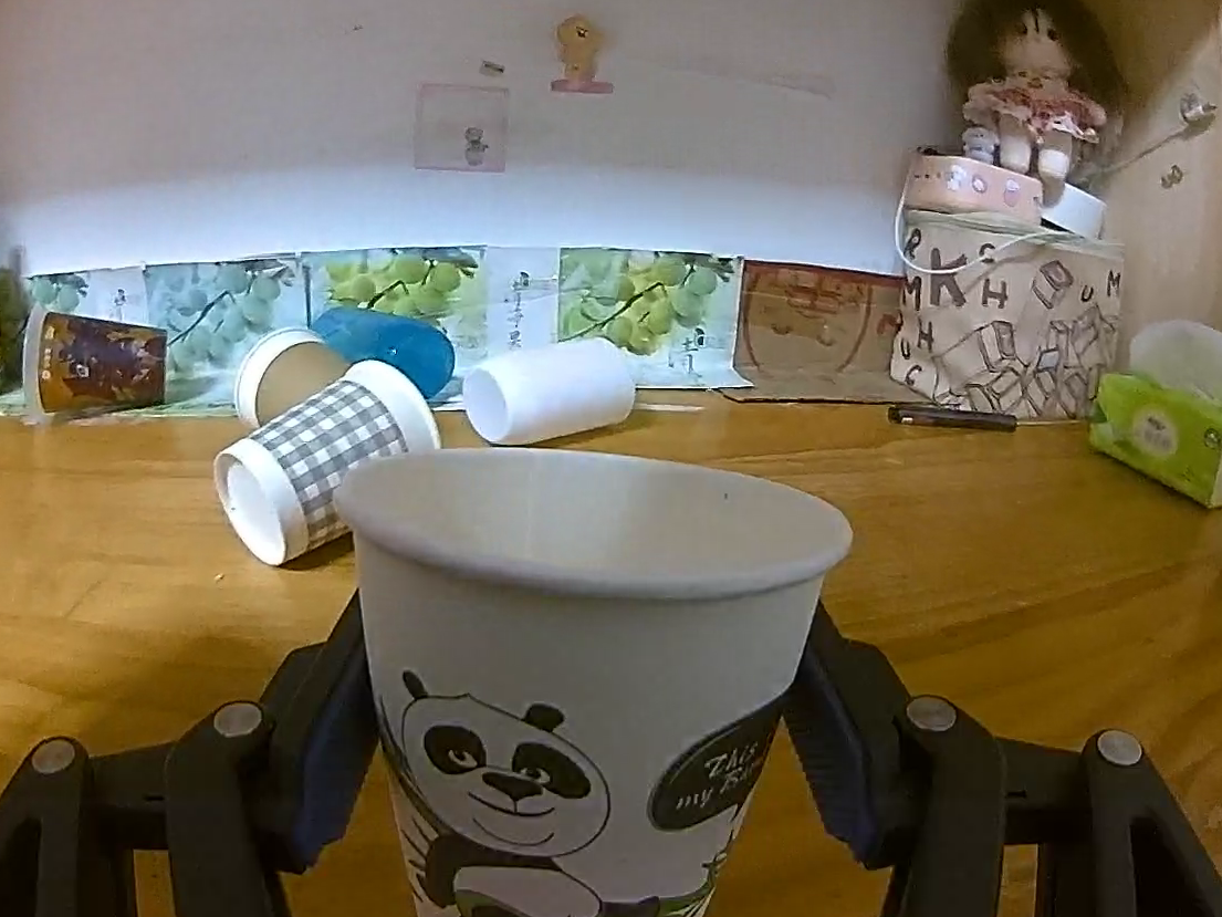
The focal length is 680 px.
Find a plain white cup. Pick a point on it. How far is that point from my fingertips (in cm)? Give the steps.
Where the fingertips would meet: at (593, 590), depth ≈ 12.9 cm
Plain white cup: at (566, 387), depth ≈ 40.4 cm
Forward = object depth − fingertip depth = 40.4 − 12.9 = 27.5 cm
Right of the fingertips ≈ -1.4 cm
Down from the fingertips ≈ -4.5 cm
Total distance = √(forward² + right² + down²) = √(27.5² + (-1.4)² + (-4.5)²) = 27.9 cm
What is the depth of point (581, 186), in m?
0.533
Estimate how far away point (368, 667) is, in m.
0.084
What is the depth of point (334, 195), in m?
0.508
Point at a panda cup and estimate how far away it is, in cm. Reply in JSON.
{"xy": [585, 633], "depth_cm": 6.4}
